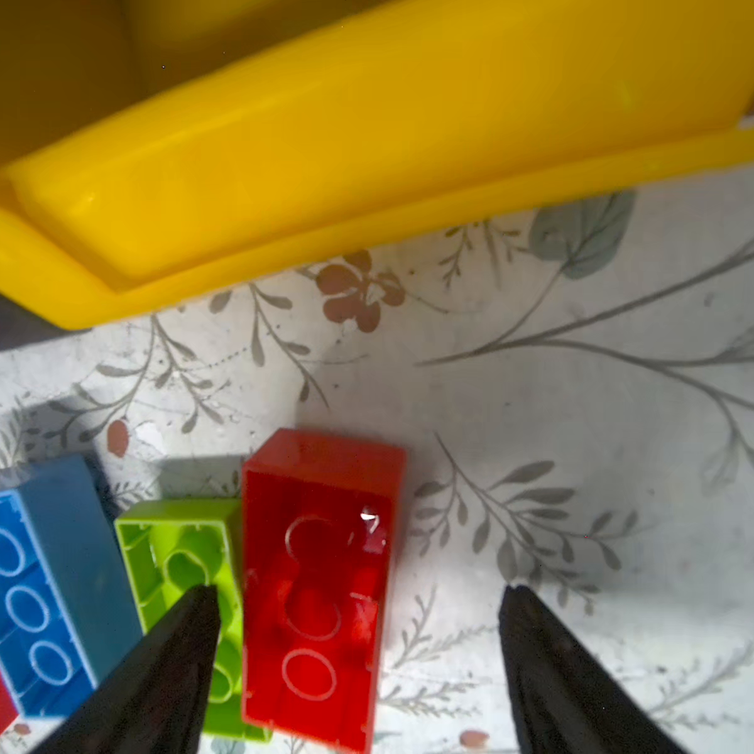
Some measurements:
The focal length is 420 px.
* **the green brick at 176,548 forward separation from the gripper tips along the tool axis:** 1.6 cm.
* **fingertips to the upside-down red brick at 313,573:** 1.6 cm.
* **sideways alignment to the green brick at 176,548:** 4.9 cm to the left.
